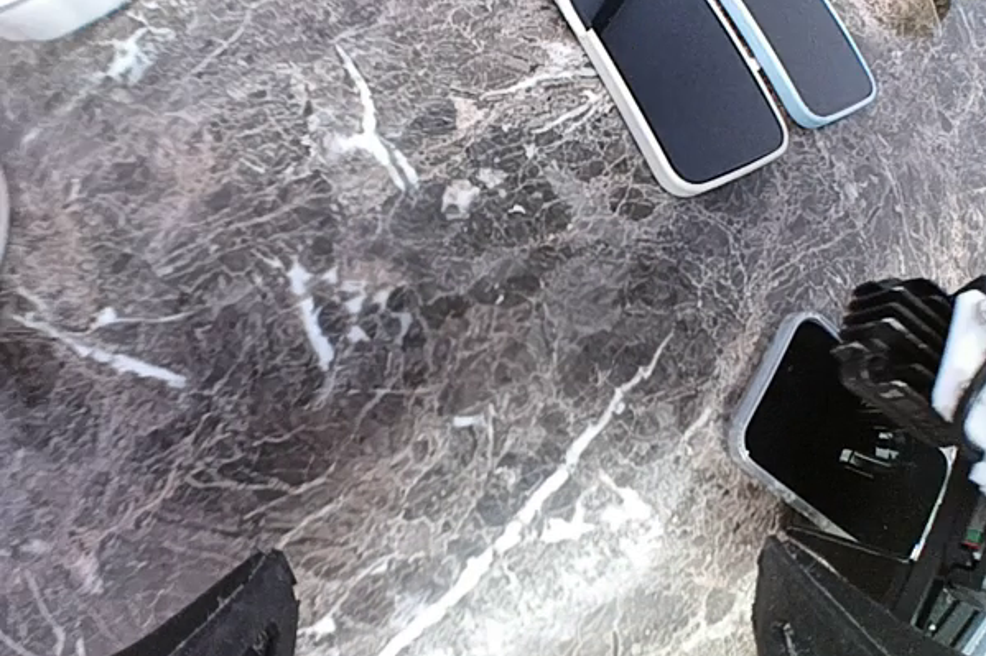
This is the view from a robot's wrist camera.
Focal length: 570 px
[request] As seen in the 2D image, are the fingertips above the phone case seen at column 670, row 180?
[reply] no
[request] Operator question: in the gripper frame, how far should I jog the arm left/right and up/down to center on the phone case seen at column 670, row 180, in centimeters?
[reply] right by 6.1 centimetres / up by 3.7 centimetres
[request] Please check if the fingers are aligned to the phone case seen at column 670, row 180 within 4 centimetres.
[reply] no
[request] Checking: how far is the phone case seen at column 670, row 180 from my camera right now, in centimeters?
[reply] 22.1 centimetres
